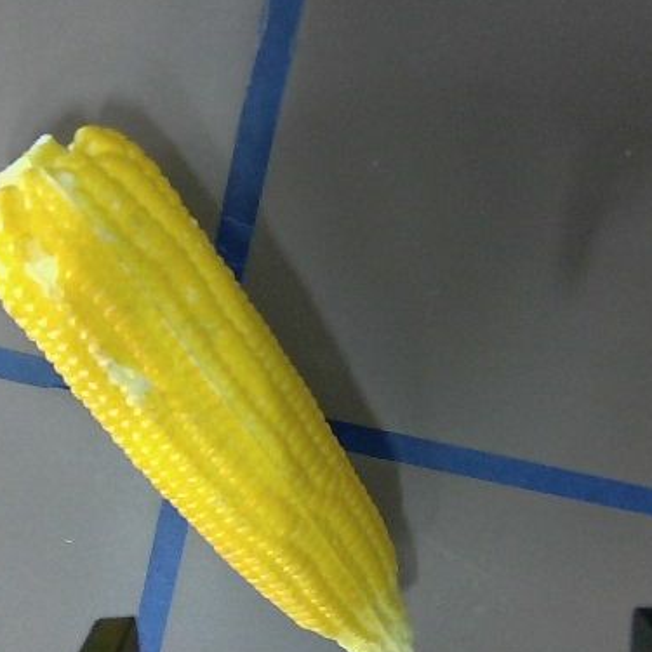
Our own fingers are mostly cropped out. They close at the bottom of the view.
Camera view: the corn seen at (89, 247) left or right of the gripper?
left
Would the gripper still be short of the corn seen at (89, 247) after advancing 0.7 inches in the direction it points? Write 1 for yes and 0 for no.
1
